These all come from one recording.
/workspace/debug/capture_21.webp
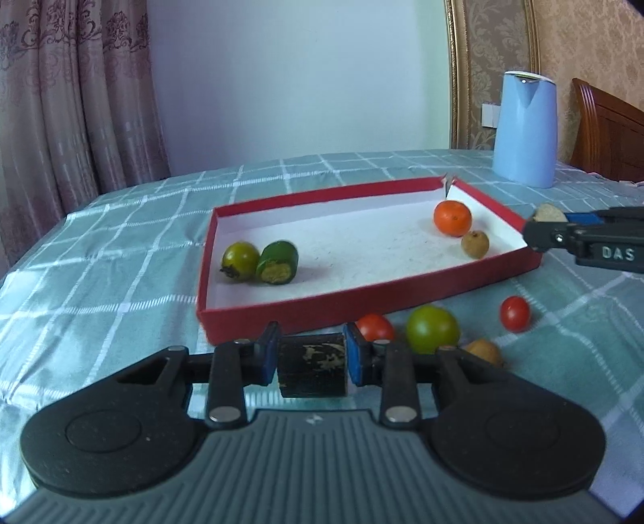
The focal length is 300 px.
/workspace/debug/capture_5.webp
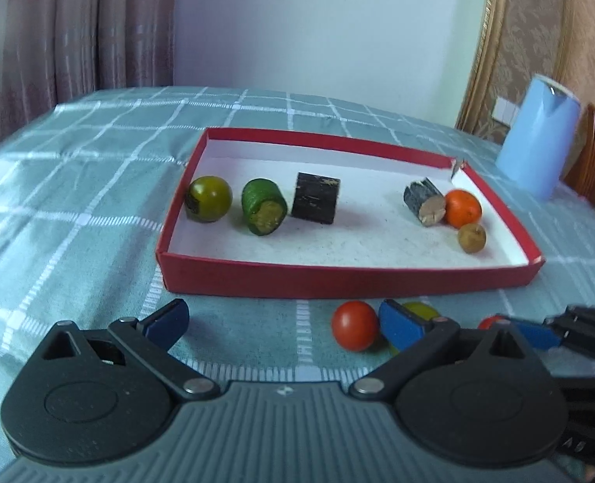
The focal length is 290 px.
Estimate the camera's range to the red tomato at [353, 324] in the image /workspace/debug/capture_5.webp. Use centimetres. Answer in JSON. {"answer_cm": 14.5}
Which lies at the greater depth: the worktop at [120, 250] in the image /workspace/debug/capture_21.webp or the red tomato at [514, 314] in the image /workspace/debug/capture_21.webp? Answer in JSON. {"answer": "worktop"}
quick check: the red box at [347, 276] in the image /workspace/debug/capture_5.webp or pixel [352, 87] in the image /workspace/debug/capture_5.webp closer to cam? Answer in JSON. {"answer": "red box at [347, 276] in the image /workspace/debug/capture_5.webp"}
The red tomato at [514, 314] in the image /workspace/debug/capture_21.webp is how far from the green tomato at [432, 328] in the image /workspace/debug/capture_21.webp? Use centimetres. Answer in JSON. {"answer_cm": 7.4}
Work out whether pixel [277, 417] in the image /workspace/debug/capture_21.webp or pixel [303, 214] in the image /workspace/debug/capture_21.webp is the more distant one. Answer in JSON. {"answer": "pixel [303, 214] in the image /workspace/debug/capture_21.webp"}
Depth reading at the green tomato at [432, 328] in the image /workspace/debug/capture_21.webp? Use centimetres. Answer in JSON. {"answer_cm": 16.6}
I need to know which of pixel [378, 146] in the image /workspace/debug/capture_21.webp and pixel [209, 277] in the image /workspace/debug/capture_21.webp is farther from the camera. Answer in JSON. {"answer": "pixel [378, 146] in the image /workspace/debug/capture_21.webp"}
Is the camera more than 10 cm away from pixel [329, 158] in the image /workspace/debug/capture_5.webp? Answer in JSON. {"answer": true}
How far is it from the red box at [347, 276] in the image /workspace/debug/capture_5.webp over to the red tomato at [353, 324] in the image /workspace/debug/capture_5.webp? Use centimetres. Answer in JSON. {"answer_cm": 3.0}
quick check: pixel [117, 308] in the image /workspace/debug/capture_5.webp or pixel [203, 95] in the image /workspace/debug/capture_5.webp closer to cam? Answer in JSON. {"answer": "pixel [117, 308] in the image /workspace/debug/capture_5.webp"}
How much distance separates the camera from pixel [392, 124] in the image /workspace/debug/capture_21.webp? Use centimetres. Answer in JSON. {"answer_cm": 108.4}
